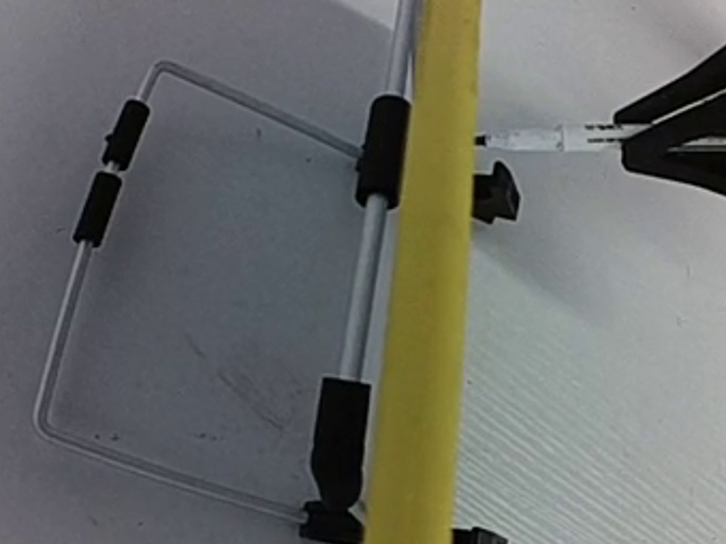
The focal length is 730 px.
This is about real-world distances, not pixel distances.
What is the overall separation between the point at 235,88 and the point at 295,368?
12.5 cm

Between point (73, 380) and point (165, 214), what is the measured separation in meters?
0.073

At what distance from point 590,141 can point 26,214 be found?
8.41 inches

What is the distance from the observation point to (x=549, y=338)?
323 millimetres

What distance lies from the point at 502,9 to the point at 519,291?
0.188 metres

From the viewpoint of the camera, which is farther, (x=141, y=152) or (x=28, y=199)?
(x=141, y=152)

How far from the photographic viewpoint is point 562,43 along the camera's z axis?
1.392ft

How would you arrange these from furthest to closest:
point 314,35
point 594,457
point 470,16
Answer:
point 314,35 → point 594,457 → point 470,16

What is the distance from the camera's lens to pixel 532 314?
32.5 cm

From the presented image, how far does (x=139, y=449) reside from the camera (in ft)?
0.758

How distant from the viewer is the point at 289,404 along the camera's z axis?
0.849 ft

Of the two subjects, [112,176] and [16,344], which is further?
[112,176]

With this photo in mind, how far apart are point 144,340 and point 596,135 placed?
0.603 feet

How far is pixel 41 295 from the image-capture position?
0.238 metres

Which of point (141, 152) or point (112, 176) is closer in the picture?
point (112, 176)

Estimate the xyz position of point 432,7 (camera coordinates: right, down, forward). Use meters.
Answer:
(0.007, -0.029, 0.076)

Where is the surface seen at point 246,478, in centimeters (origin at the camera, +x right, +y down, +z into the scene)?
(-4.1, 7.1, 24.1)

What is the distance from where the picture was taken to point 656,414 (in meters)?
0.331

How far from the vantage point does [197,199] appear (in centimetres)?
27.7

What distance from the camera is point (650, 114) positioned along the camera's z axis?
26.1 cm

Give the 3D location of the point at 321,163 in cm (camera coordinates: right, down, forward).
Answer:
(-1.8, -4.6, 30.8)

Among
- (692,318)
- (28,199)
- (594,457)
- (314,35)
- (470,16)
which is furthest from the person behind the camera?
(692,318)

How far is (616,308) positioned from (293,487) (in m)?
0.192
